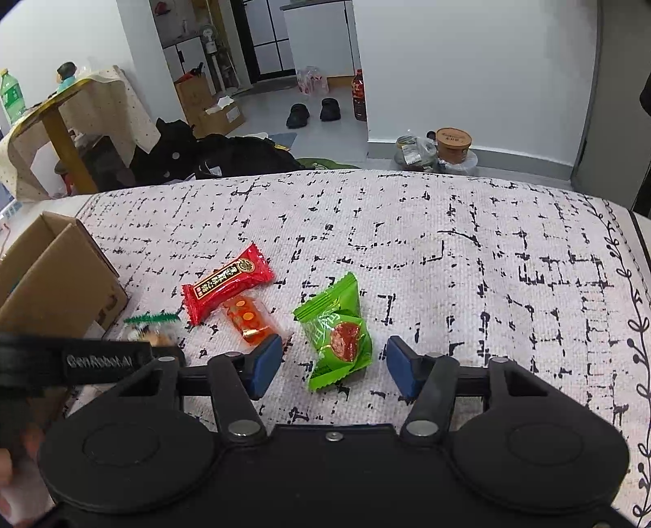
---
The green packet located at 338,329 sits 156 millimetres from the camera.
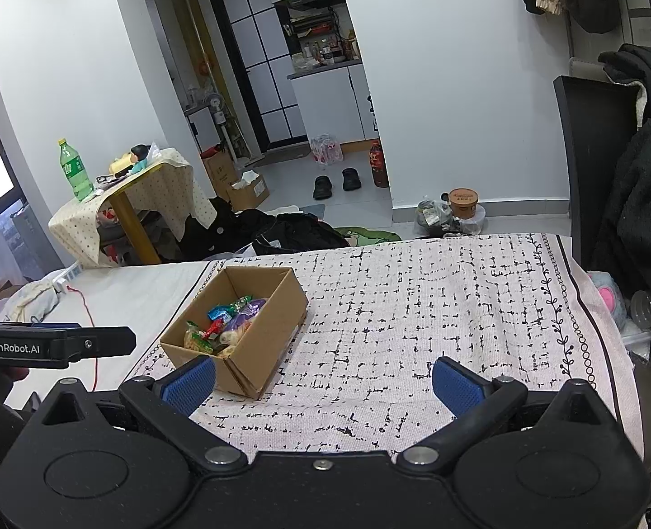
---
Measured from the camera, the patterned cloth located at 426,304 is 529 millimetres away.
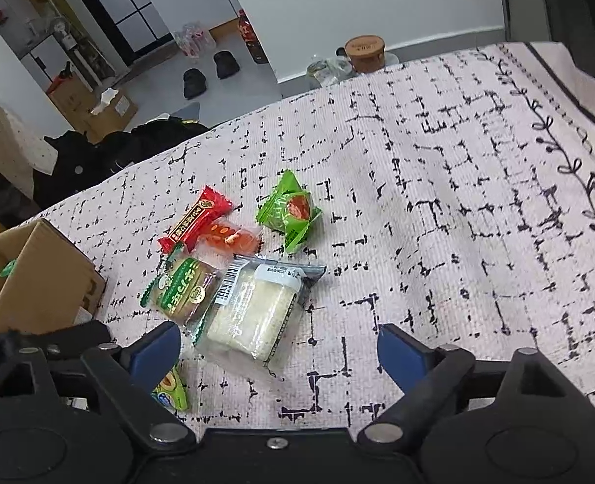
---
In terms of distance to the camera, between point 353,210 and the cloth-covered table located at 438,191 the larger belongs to point 353,210.
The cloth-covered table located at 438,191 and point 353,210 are 65 millimetres apart.
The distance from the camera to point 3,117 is 747 millimetres.
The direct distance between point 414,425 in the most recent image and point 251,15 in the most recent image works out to 1340 millimetres.
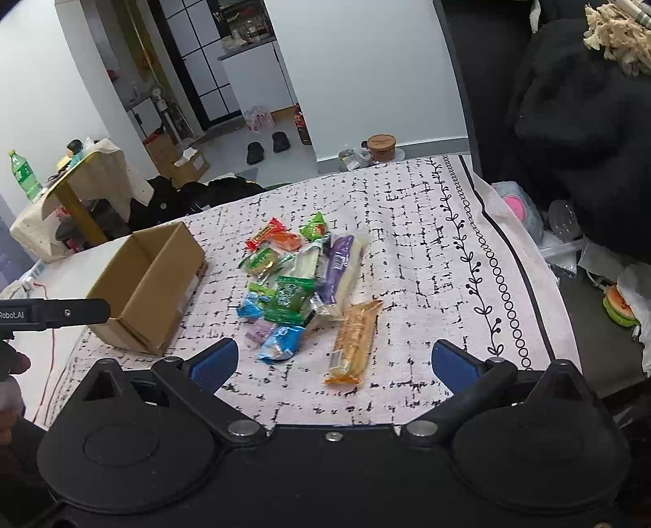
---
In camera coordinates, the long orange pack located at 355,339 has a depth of 310 millimetres.
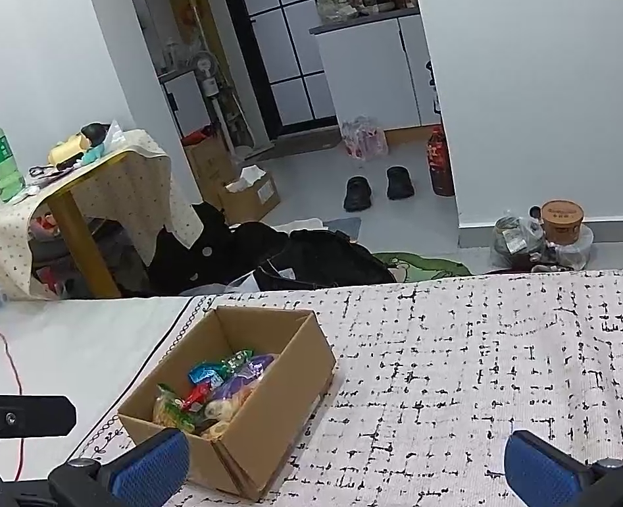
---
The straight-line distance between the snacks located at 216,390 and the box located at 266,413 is 115 millimetres.
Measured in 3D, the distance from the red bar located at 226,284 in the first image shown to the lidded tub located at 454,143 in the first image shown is 1017 millimetres.
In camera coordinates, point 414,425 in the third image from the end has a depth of 59 millimetres.
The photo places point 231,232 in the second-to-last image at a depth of 576 millimetres.
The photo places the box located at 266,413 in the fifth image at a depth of 463 millimetres.
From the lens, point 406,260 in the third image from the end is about 215 millimetres away.
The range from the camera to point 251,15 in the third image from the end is 1102 millimetres.
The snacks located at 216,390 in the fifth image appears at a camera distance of 556 millimetres.
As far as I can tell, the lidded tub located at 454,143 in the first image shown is 961 millimetres from the camera.
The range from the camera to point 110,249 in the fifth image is 1752 millimetres.
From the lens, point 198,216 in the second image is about 1328 millimetres away.
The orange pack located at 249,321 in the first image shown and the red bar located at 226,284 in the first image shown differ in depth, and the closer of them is the orange pack.
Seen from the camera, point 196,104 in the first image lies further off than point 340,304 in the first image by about 1431 millimetres.
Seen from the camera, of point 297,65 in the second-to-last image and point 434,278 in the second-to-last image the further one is point 297,65 in the second-to-last image.
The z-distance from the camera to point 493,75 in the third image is 270 millimetres.
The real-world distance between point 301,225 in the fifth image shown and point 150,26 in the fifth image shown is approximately 2020 millimetres.
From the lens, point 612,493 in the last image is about 67 millimetres away.
